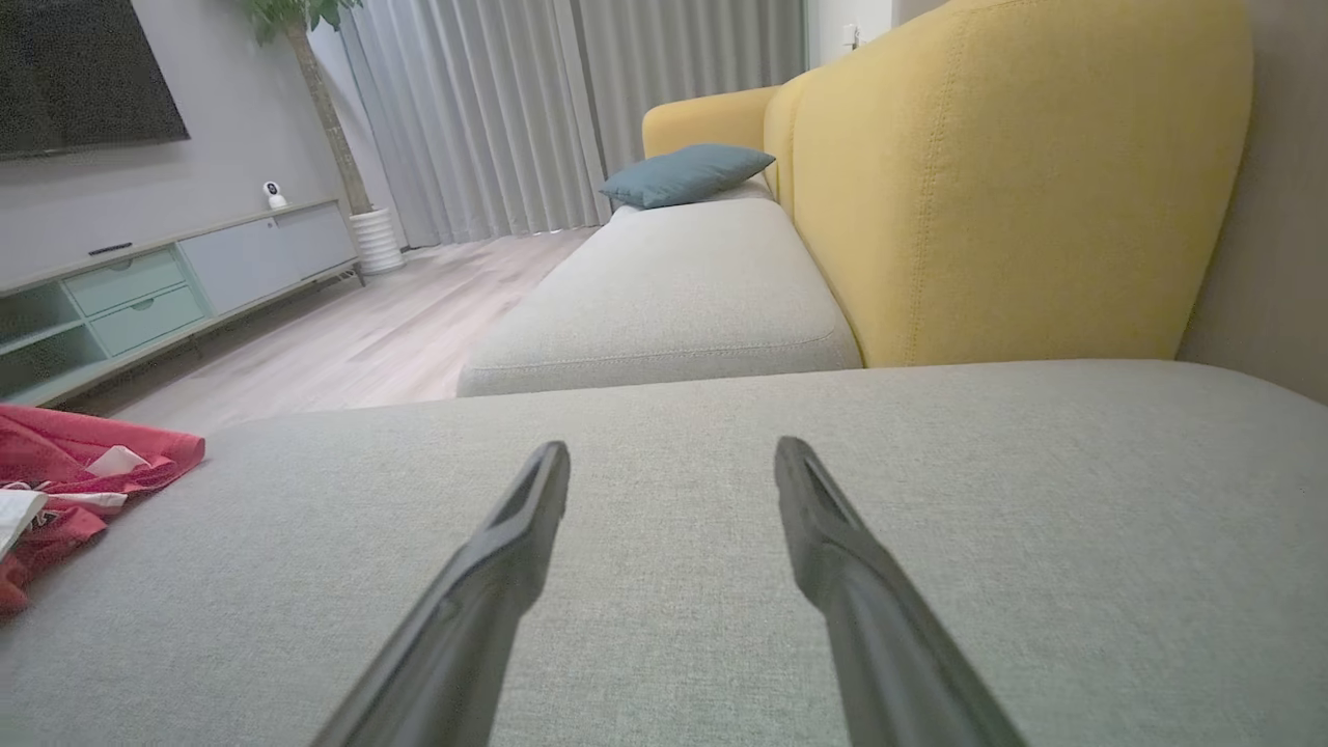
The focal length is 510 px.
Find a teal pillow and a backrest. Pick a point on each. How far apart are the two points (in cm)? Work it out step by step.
Teal pillow: pixel (702, 169), depth ~ 164.3 cm
Backrest: pixel (1021, 136), depth ~ 44.2 cm
Offset across the image ~ 57.9 cm
Depth offset = 164.3 - 44.2 = 120.1 cm
Straight-line distance = sqrt(offset across the image**2 + depth offset**2) = sqrt(57.9**2 + 120.1**2) = 133.3 cm
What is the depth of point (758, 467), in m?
0.333
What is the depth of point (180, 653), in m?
0.273
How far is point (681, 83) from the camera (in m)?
3.292
